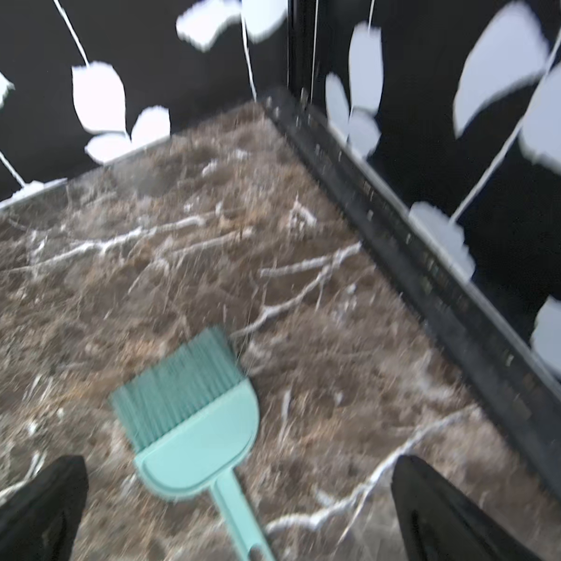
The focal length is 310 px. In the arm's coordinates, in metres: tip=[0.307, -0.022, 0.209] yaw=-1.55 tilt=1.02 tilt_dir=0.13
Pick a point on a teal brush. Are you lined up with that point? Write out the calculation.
Teal brush: at (187, 407)
Spot straight below the gripper: (276, 486)
Error right in the image ≈ -0.080 m
Error up in the image ≈ 0.059 m
Image right, in the arm's axes = (cos(yaw), sin(yaw)) = (cos(-1.55), sin(-1.55)) = (0.021, -1.000)
Image up, in the arm's axes = (-sin(yaw), cos(yaw)) = (1.000, 0.021)
Move = error right · image right + error up · image up = -0.080 · (0.021, -1.000) + 0.059 · (1.000, 0.021) = (0.057, 0.081) m
Goal = tip + move = (0.307, -0.022) + (0.057, 0.081) = (0.364, 0.059) m
Length of the move = √(0.057² + 0.081²) = 0.099 m
Lined up (within 0.02 m)? 0.099 ≥ 0.02, so no
